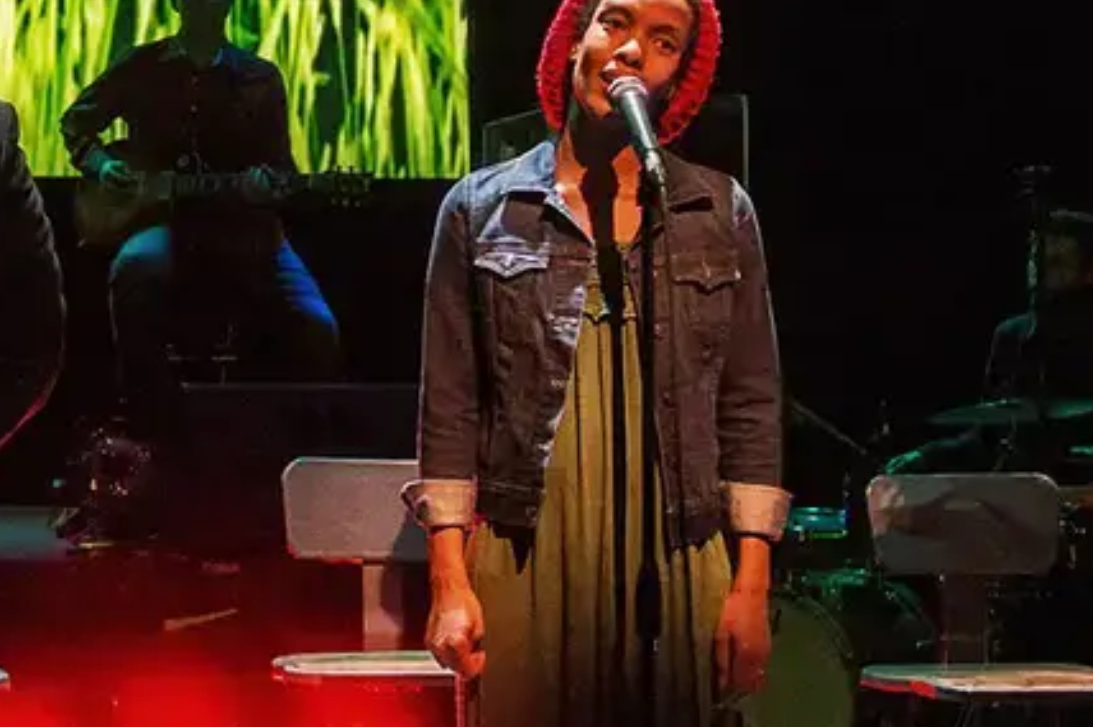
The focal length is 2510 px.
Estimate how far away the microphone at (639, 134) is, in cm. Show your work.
Edges: (615, 78), (664, 193)
Real size across the line of sight ~ 16.3 cm
Size in the image = sqrt((664 - 615)**2 + (193 - 78)**2) = 125 px
Distance from the camera = focal length * real size / size in the image = 2510 * 16.3 / 125 = 327.3 cm
